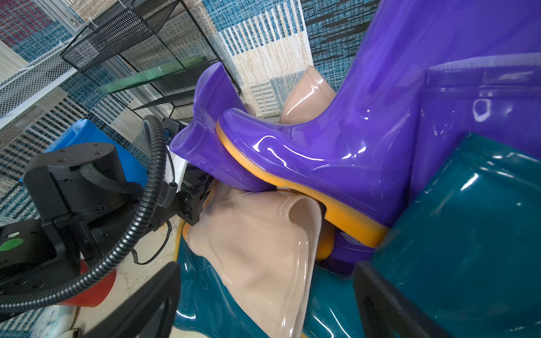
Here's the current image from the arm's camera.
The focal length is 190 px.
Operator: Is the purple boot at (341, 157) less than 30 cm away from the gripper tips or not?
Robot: Yes.
